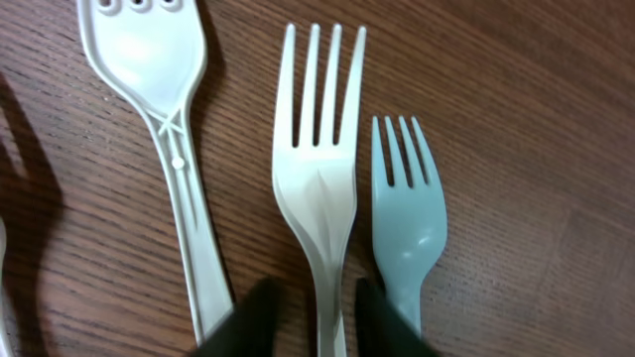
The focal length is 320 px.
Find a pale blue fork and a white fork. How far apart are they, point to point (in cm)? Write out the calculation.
Pale blue fork: at (409, 207), depth ≈ 10.4 cm
White fork: at (314, 168), depth ≈ 9.8 cm
Offset across the image ≈ 3.3 cm
Depth offset = 10.4 - 9.8 = 0.6 cm
Total distance = √(offset across the image² + depth offset²) = √(3.3² + 0.6²) = 3.4 cm
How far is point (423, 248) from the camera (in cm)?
10.4
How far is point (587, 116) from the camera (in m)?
0.134
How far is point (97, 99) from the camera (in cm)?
8.7
